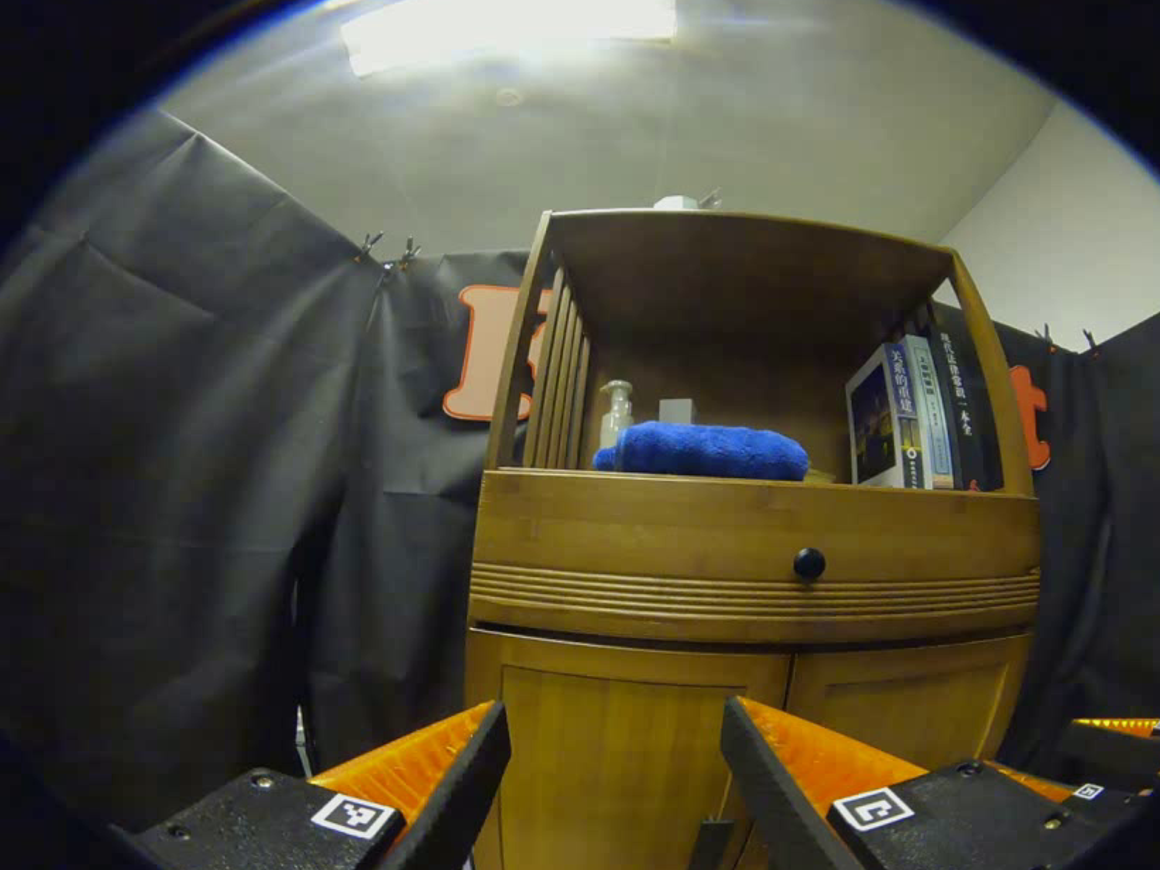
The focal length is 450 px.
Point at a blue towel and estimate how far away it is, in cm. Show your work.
Location: (688, 450)
Endpoints: (621, 445), (806, 456)
Size in pixels = sqrt((806 - 621)^2 + (456 - 445)^2) = 185 px
Physical size: about 16.3 cm
Depth = focal length * physical size / size in pixels = 450 * 16.3 / 185 = 39.6 cm
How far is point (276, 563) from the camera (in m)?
0.508
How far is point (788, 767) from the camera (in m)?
0.094
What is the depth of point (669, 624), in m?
0.325
